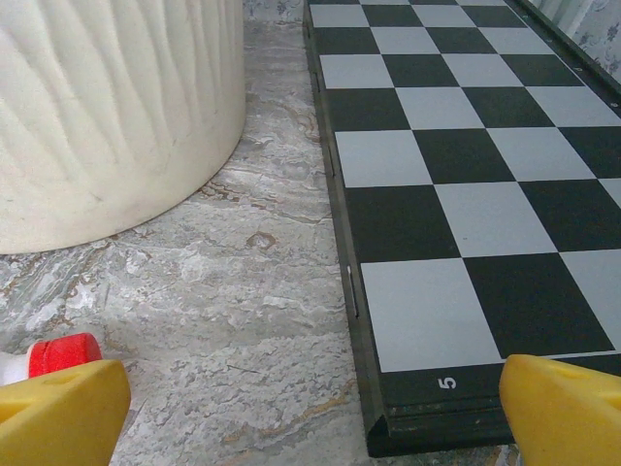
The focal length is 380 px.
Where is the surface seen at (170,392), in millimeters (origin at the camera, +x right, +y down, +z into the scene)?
(-56, 63, 149)

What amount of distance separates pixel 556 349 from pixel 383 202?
8.1 centimetres

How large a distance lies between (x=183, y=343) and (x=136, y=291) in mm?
37

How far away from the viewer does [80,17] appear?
11.1cm

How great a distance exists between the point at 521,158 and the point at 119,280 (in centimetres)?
20.2

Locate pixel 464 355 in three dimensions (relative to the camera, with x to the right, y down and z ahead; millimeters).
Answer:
(49, 39, 121)

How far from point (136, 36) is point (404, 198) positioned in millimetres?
119

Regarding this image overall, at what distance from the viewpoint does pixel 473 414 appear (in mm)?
112

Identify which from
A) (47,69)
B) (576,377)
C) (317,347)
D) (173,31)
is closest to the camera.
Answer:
(576,377)

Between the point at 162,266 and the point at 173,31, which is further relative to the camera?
the point at 162,266

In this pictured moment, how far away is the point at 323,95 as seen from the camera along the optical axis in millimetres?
214

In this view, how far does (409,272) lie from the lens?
140 mm

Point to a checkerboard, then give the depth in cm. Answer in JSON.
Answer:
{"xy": [456, 146], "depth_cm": 18.7}

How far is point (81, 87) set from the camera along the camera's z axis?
4.86 inches

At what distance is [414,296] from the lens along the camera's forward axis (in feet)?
0.44

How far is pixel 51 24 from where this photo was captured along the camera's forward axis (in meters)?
0.11

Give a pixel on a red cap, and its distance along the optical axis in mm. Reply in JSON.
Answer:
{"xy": [61, 354], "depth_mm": 126}

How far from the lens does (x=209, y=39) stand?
16.2 centimetres

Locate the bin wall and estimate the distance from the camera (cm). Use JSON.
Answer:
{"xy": [108, 108], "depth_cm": 13.7}

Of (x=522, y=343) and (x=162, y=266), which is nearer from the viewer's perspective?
(x=522, y=343)
